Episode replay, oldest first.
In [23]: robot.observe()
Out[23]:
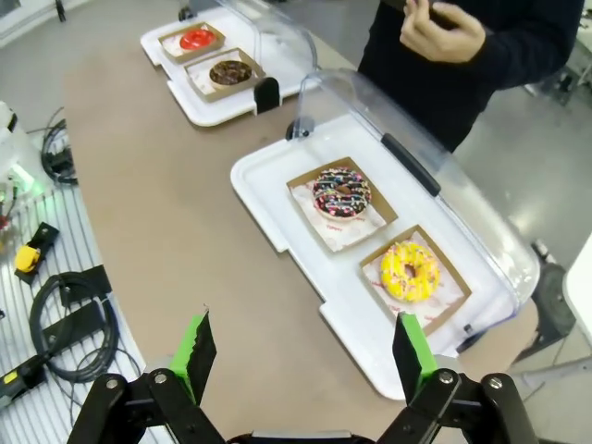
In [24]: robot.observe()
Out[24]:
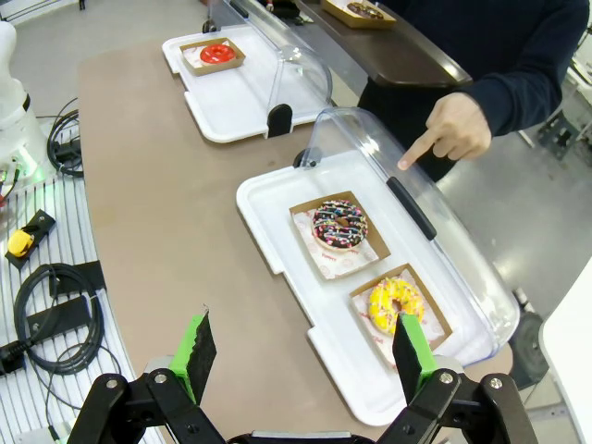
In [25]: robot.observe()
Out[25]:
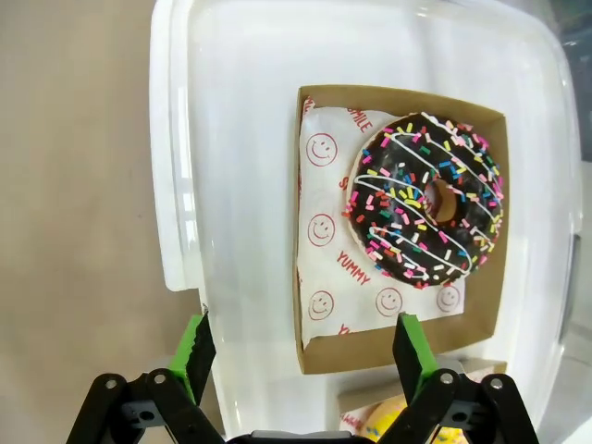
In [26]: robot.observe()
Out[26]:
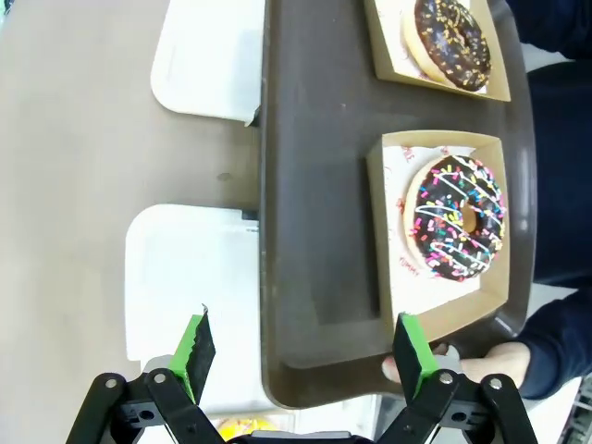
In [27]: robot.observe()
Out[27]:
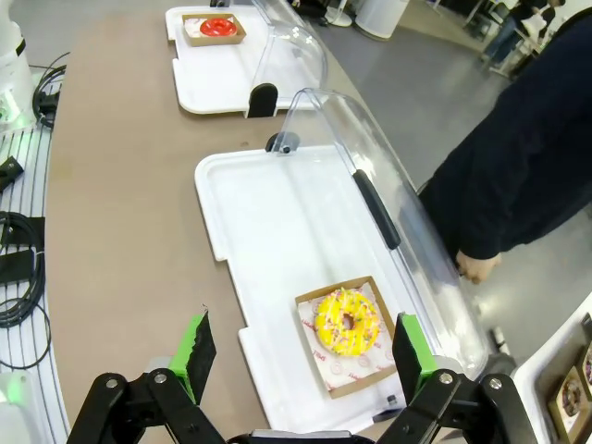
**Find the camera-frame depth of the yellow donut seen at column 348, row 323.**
roughly 44.6 cm

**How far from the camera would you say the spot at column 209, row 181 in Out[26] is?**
roughly 38.5 cm

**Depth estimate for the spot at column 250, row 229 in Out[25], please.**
roughly 17.6 cm

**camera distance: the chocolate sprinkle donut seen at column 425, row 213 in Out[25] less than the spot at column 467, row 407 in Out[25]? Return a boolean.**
false

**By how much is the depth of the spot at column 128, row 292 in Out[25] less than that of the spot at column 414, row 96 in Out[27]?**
244.5 cm

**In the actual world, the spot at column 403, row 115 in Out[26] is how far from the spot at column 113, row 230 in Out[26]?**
roughly 32.6 cm

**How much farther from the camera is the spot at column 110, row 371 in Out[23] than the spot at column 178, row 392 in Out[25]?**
44.0 cm

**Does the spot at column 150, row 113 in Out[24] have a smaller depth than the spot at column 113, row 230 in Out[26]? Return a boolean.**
false

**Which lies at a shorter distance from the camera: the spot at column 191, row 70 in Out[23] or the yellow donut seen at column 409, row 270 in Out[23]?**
the yellow donut seen at column 409, row 270 in Out[23]

